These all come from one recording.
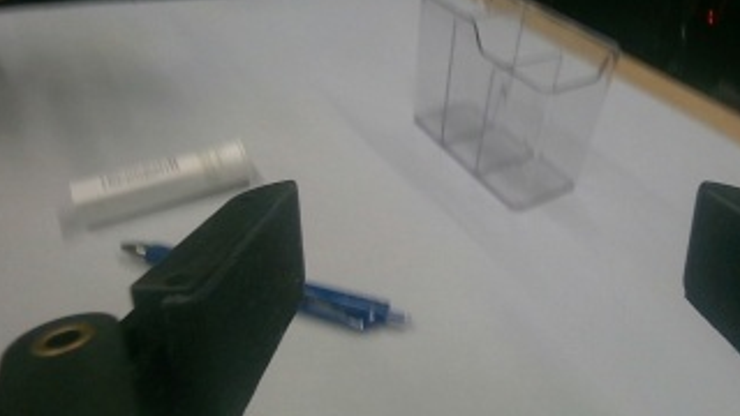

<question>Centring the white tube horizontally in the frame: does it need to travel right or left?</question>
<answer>Right.</answer>
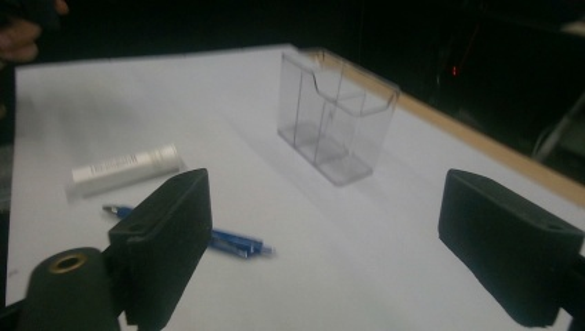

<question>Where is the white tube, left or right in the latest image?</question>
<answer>Left.</answer>
